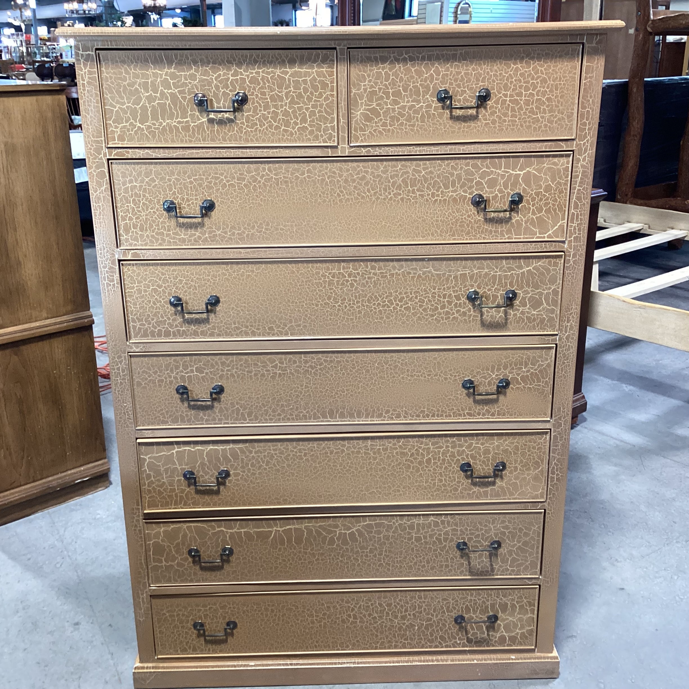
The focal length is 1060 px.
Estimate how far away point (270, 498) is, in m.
2.260
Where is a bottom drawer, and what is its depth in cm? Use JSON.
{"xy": [346, 622], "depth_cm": 236.4}
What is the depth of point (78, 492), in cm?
315.2
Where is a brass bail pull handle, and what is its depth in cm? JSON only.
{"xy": [234, 102], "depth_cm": 200.5}
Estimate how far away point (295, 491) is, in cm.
225.8
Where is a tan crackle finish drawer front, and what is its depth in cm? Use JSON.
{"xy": [341, 201], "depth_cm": 207.6}
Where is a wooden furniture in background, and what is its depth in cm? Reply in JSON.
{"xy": [584, 304], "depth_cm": 336.6}
